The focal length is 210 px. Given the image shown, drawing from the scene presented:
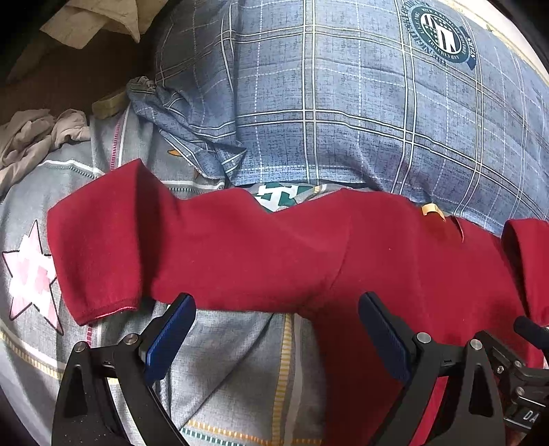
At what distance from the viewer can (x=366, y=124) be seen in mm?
247

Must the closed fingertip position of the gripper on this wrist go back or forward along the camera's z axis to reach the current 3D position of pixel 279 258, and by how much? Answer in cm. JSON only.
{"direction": "forward", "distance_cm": 4.1}

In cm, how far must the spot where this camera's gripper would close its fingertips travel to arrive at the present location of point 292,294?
3.1

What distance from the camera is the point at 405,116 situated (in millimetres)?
226

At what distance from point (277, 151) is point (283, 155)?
11mm

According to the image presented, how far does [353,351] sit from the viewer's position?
0.409 ft

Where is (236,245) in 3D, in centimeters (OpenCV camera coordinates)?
(-3.4, 1.0, 18.1)

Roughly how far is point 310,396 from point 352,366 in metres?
0.035

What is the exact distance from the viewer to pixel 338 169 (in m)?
0.297

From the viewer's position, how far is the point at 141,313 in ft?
0.498

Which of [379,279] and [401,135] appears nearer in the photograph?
[379,279]

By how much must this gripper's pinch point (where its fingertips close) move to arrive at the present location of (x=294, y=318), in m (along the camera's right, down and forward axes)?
(0.014, 0.029, 0.020)

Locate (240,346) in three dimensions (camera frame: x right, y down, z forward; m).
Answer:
(-0.026, 0.082, 0.138)

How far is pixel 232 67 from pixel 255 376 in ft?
1.183

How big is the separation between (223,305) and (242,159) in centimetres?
23.4

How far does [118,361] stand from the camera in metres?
0.050

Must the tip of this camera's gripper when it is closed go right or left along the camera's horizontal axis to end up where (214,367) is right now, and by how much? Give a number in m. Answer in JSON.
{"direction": "left", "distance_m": 0.044}

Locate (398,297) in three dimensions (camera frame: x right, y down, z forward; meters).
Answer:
(0.102, 0.053, 0.150)

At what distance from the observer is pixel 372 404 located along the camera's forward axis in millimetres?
97

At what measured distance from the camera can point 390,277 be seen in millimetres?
163

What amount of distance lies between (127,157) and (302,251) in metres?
0.226

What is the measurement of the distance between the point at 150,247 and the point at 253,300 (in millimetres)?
103

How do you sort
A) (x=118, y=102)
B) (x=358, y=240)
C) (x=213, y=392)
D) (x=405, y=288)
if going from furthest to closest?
1. (x=118, y=102)
2. (x=358, y=240)
3. (x=405, y=288)
4. (x=213, y=392)

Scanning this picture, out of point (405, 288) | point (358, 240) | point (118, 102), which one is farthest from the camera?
point (118, 102)

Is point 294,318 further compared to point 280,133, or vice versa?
point 280,133

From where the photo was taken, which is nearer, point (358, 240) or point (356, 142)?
point (358, 240)

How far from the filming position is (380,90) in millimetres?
222
